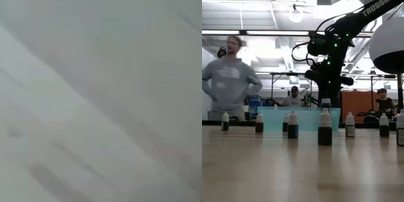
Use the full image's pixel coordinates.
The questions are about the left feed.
1. does the green tray at x=54, y=93 exceed 10 centimeters in distance from the camera
(yes/no)
yes
2. I'd like to know the distance between the green tray at x=54, y=93 and the spot at x=201, y=147. Answer in a sentence.
A straight line from the green tray at x=54, y=93 to the spot at x=201, y=147 would be 7.3 centimeters long.
3. I need to know if the spot at x=100, y=138 is closer than 40 centimeters to the camera. (yes/no)
yes
4. Estimate how far from the lens the spot at x=133, y=152 is. Answer in a sentence.
The z-distance from the camera to the spot at x=133, y=152 is 20.0 centimeters.
5. If I'm looking through this camera, how far away is the spot at x=139, y=129? Answer in a sentence.
The distance between the lens and the spot at x=139, y=129 is 20.0 centimeters.
